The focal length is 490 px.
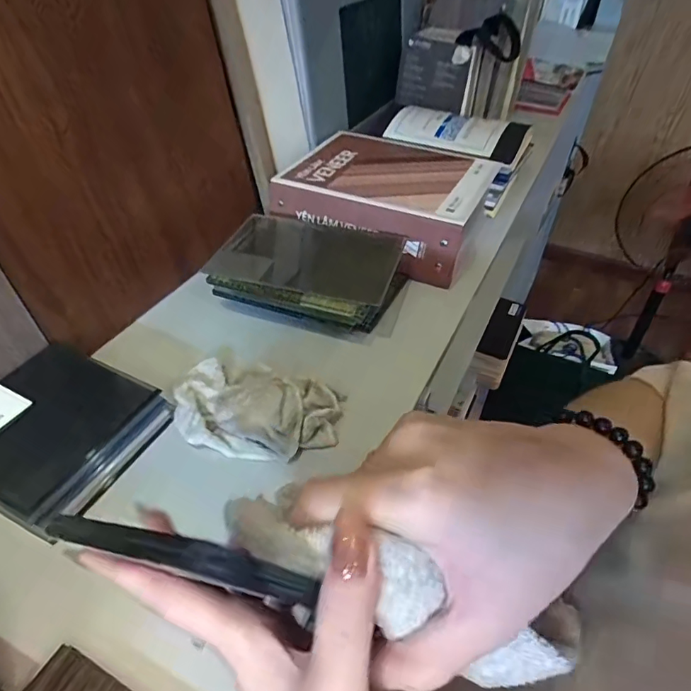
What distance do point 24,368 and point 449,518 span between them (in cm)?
37.6

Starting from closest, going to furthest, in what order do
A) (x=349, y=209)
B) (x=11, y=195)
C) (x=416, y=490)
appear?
(x=416, y=490)
(x=11, y=195)
(x=349, y=209)

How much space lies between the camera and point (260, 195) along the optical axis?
2.051 feet

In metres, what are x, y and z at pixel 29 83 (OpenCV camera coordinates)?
(-0.234, -0.194, 0.359)

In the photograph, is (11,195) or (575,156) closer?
(11,195)

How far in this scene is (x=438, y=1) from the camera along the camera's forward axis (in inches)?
33.31

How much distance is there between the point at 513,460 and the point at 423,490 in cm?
4.0

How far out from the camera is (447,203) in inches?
20.47

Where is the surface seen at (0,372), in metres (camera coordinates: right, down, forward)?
(-0.270, 0.021, 0.379)

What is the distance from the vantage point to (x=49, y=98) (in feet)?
1.23

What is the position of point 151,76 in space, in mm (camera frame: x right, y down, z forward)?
(-178, -247, 444)

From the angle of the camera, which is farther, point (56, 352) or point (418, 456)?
point (56, 352)

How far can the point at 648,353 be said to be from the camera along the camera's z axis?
85.21 inches

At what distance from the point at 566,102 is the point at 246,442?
3.277 ft

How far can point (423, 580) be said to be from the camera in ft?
0.54

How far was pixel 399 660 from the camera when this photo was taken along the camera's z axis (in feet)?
0.55

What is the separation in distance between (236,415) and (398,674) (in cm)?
22.9

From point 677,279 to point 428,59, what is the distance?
5.083 ft

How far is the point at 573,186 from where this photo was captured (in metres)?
1.76

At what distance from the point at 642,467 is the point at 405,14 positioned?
80.1 cm

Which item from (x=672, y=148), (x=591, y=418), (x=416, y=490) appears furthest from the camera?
(x=672, y=148)

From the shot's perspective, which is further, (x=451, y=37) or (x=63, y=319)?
(x=451, y=37)

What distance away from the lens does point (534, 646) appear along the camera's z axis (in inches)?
7.26
